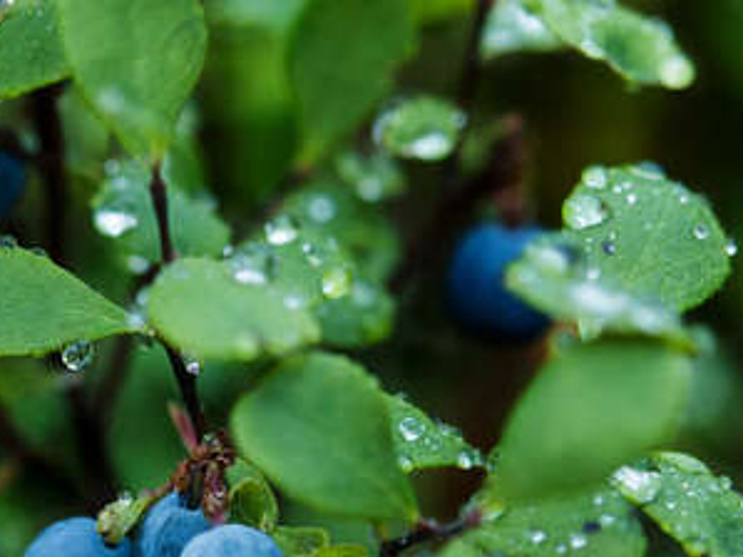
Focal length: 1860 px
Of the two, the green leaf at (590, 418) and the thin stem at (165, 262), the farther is the thin stem.
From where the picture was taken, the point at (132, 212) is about 5 inches away.
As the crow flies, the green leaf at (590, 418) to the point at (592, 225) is 1 inch.
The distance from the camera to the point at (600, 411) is 4 inches.
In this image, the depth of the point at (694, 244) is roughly 5 inches.
